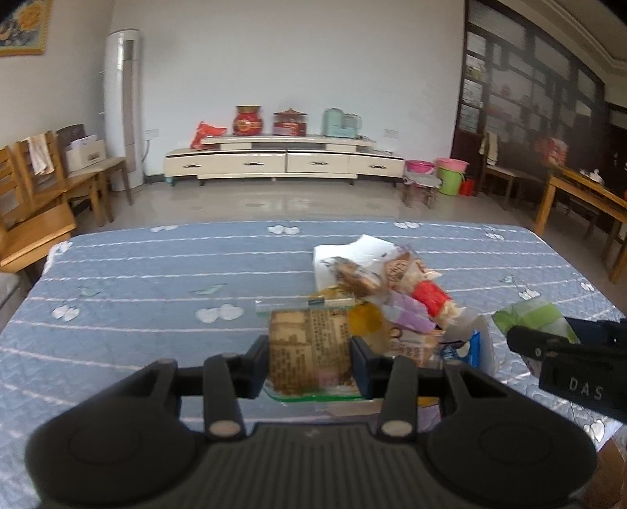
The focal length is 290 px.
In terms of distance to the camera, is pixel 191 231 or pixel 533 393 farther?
pixel 191 231

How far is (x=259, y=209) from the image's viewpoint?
2.01 metres

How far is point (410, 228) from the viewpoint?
1.988ft

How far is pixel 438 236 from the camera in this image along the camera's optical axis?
592 mm

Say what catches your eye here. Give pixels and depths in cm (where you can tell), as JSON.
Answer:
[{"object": "white box", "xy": [484, 345]}, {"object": "blue quilted cloth", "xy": [157, 298], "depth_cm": 36.7}, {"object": "white paper", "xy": [353, 251]}, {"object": "wooden table", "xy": [580, 196]}, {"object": "low cabinet", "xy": [282, 161], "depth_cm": 237.6}, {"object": "brown printed snack packet", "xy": [310, 349]}]

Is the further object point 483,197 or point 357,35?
point 483,197

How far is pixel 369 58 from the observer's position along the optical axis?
200.1 cm

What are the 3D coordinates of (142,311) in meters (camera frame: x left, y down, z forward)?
(0.221, 0.040, 0.341)

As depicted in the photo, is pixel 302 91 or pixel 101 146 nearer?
pixel 101 146

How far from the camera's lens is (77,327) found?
0.973 feet

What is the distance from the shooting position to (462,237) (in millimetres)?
601

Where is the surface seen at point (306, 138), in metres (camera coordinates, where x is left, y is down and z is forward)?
(0.037, -1.208, 2.285)

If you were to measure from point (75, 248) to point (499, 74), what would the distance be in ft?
11.96

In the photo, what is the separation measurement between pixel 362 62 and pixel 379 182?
120.3 cm

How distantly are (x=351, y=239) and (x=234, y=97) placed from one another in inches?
91.17

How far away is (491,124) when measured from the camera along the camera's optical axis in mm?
2392

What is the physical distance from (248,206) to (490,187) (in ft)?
8.63

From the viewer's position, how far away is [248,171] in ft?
7.83
